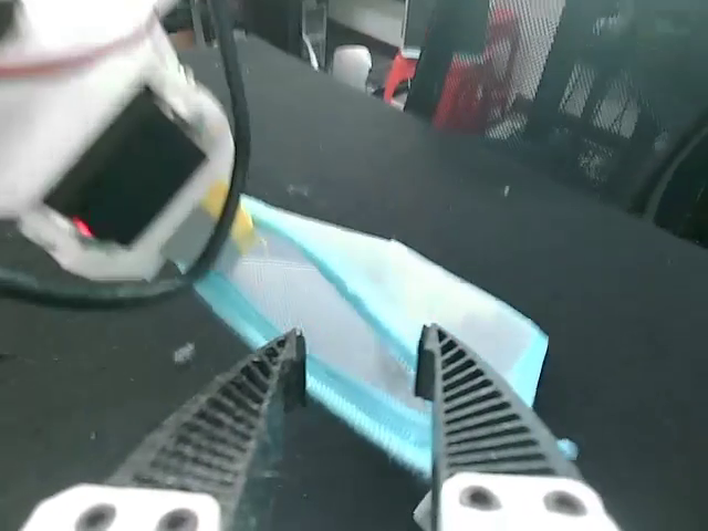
**Question:** Compared with the surface at column 297, row 476, is the surface at column 300, row 185 closer to the camera?
A: No
B: Yes
**Answer:** A

**Question:** I'm trying to tell which is farther from the camera, the surface at column 542, row 393 or the surface at column 347, row 29.
A: the surface at column 542, row 393
B: the surface at column 347, row 29
**Answer:** B

**Question:** Guess how far the surface at column 535, row 456 is from the lens.
A: 84 mm
B: 44 mm
**Answer:** A

**Question:** The surface at column 300, row 185 is how far from the surface at column 324, row 481?
A: 445 mm
B: 245 mm
**Answer:** B

**Question:** Checking: how far is the surface at column 324, row 481 from my camera right now?
A: 507 mm
B: 242 mm
C: 2226 mm
D: 1062 mm
**Answer:** B

